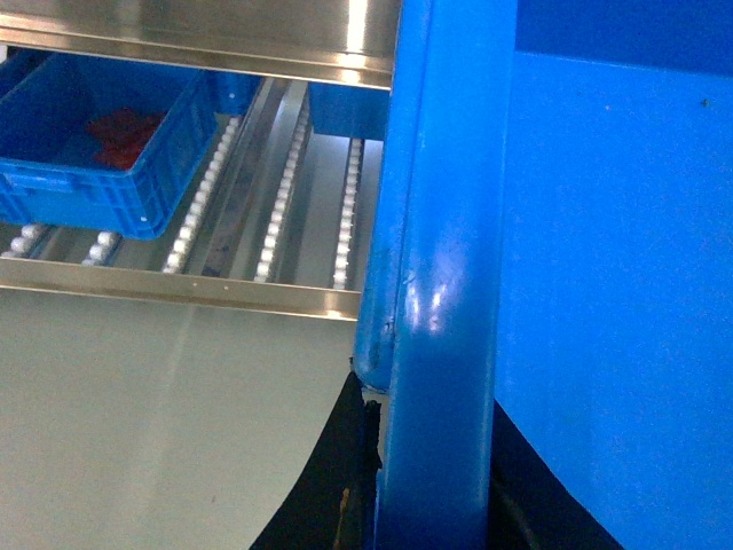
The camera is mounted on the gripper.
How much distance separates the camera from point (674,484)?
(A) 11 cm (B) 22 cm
B
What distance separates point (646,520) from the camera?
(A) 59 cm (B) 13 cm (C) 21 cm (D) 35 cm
C
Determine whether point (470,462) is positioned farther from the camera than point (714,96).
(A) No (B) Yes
A
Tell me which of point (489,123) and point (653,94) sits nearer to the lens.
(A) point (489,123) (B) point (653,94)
A
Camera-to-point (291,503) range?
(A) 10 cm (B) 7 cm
B
